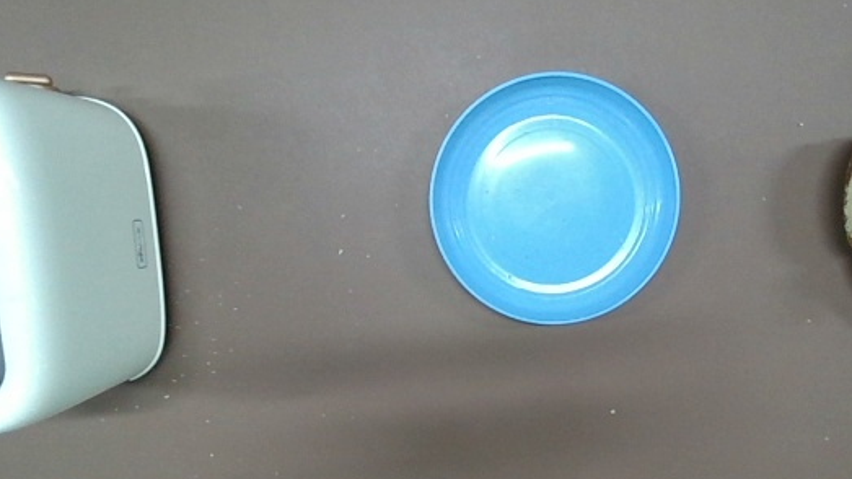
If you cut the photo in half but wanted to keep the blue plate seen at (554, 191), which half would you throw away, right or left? left
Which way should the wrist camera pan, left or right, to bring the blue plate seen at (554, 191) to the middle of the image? right
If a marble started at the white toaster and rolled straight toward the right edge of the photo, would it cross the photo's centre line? yes
